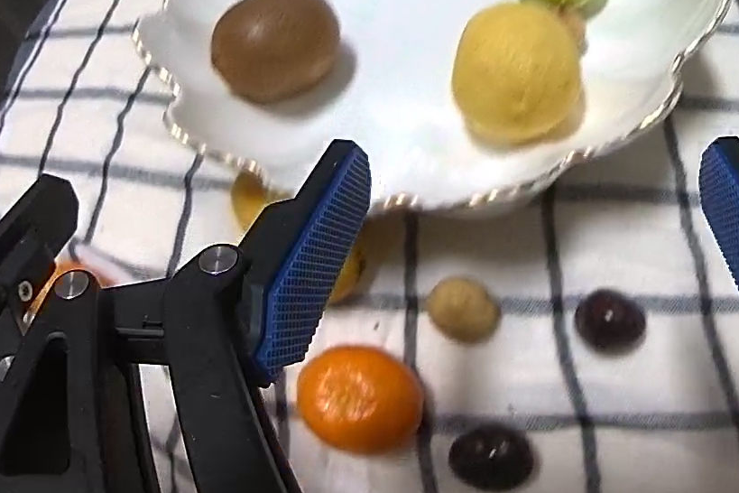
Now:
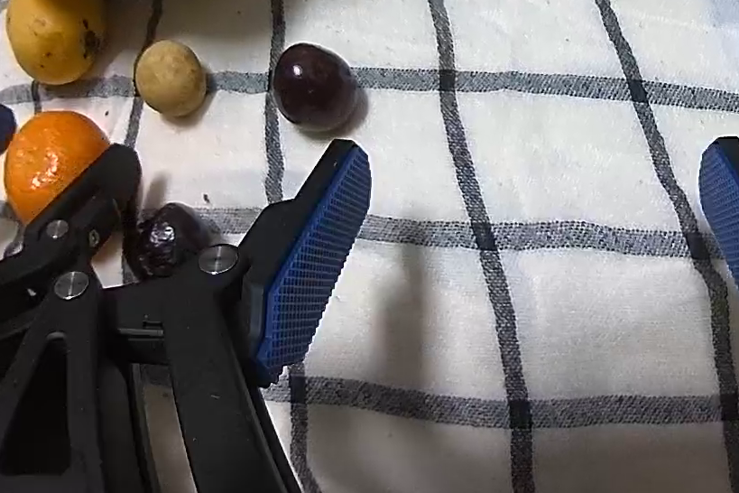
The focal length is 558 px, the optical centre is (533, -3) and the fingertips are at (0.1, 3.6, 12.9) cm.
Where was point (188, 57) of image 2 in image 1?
[484, 295]
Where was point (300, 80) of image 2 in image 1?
[612, 322]
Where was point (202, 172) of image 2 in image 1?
[495, 385]
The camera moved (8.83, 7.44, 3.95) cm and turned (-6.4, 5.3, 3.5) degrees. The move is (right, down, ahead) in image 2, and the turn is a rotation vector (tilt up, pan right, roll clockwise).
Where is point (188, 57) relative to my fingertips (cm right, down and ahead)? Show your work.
Same point in image 1: (484, 295)
Lens distortion: too large to triangulate
Estimated depth ≈ 16.3 cm
Right of the camera ≈ -11.8 cm
Down from the camera ≈ 2.0 cm
Offset = (right, down, depth) − fingertips = (-11.8, 2.0, 16.3) − (0.1, 3.6, 12.9) = (-11.9, -1.6, 3.4) cm
Between the fingers? no
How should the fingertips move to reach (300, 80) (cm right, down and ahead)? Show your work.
Same point in image 1: (612, 322)
Lens distortion: too large to triangulate
Estimated depth ≈ 15.5 cm
Right of the camera ≈ -6.9 cm
Down from the camera ≈ 2.5 cm
Offset = (right, down, depth) − fingertips = (-6.9, 2.5, 15.5) − (0.1, 3.6, 12.9) = (-7.0, -1.1, 2.6) cm
Between the fingers? no
